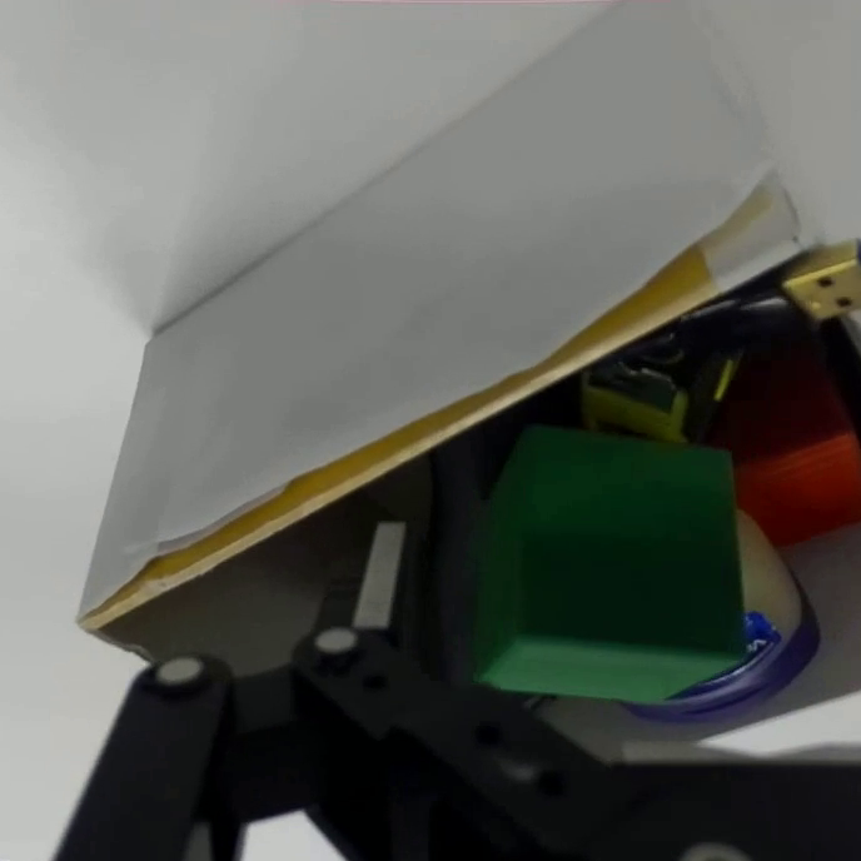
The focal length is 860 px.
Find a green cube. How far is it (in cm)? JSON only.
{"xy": [610, 561], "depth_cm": 18.0}
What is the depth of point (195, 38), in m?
0.195
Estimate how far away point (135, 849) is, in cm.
7.9
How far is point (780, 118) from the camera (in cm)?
22.0
